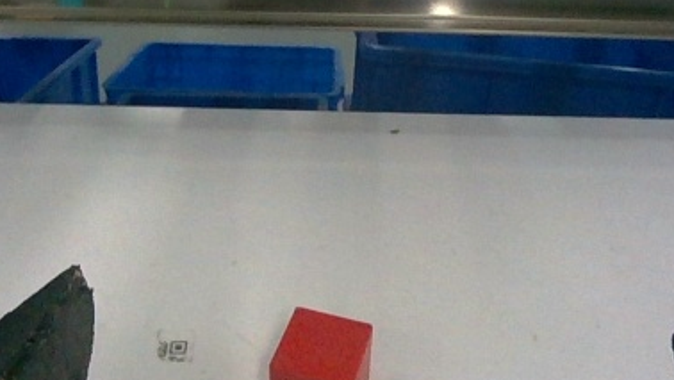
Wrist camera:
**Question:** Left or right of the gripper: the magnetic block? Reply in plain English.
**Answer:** Left, judging by the image.

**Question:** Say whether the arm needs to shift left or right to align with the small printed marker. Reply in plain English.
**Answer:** Easy: left.

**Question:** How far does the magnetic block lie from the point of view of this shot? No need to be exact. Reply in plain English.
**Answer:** Maybe 29 centimetres.

